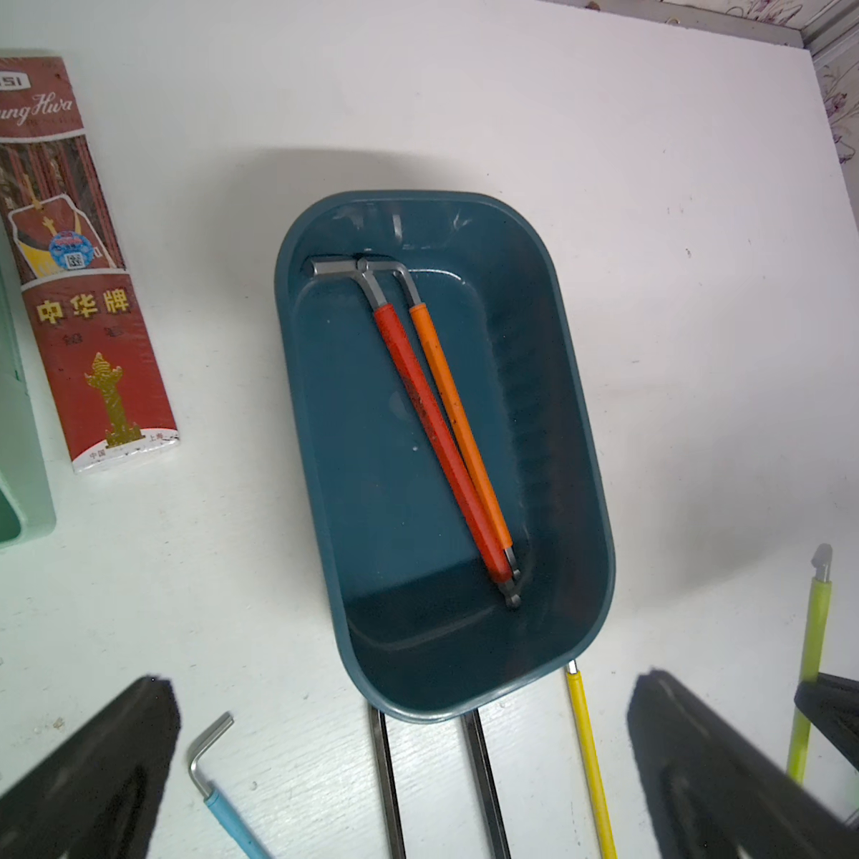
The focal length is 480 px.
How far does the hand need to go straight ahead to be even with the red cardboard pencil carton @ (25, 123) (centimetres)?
21 cm.

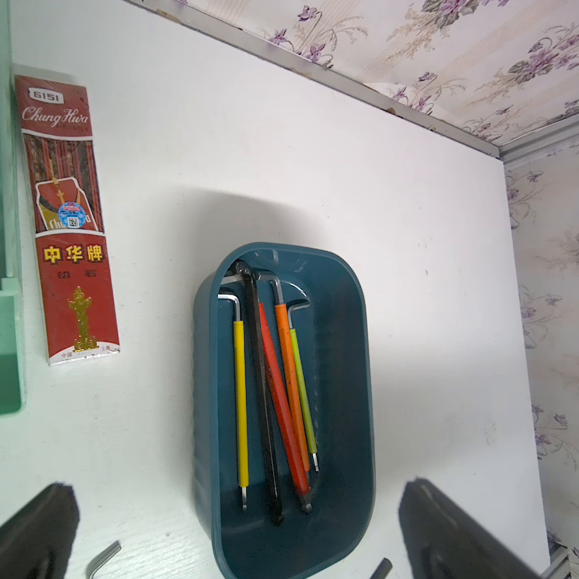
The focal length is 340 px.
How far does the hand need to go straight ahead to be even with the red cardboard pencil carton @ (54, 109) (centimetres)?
22 cm.

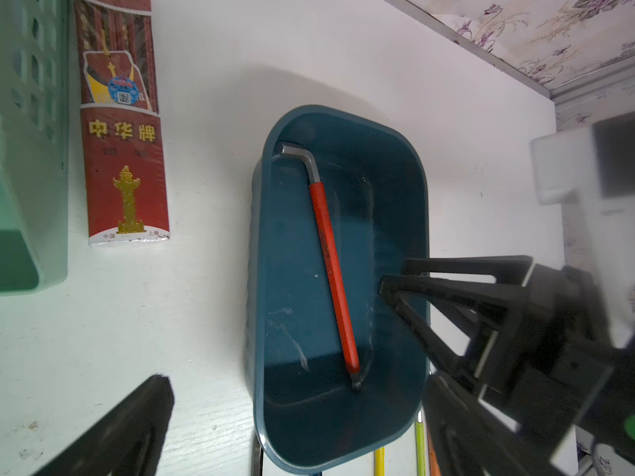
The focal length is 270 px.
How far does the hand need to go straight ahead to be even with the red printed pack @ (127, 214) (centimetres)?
11 cm.

